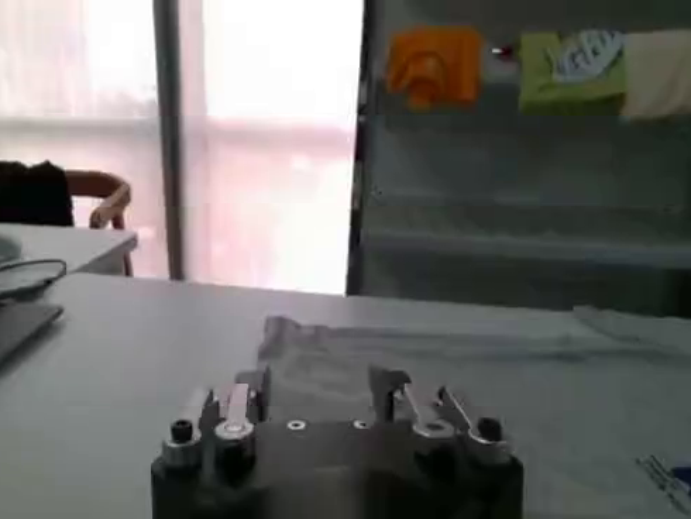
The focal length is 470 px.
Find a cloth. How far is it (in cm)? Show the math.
Position in the image: (681, 62)
Edge pixels: (680, 30), (680, 113)
Size in the image = 113 - 30 = 83 px
True size ~ 15.2 cm
Depth = focal length * true size / size in the image = 470 * 15.2 / 83 = 86.1 cm
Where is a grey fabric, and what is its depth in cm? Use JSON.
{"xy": [632, 394], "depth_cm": 36.6}
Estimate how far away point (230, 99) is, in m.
1.605
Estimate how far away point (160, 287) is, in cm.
56.1
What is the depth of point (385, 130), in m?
1.334
